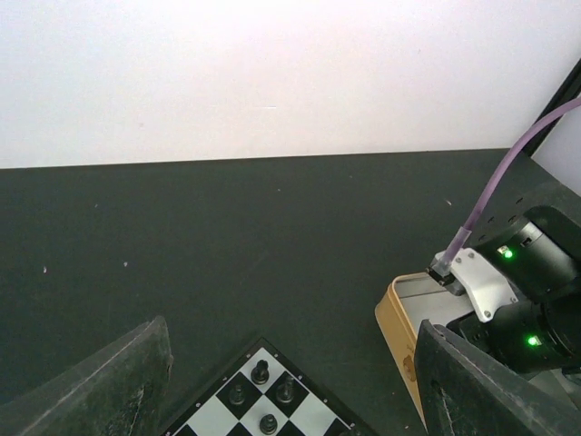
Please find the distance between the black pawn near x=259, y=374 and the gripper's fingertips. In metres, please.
I estimate 0.269 m.
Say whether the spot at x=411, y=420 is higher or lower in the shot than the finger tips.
The spot at x=411, y=420 is lower in the shot.
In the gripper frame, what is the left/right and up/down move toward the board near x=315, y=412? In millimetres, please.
You'd move 19 mm to the right and 230 mm down.
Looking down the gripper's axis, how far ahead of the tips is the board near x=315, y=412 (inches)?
The board near x=315, y=412 is 5.7 in ahead.
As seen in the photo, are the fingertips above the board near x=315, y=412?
Yes.
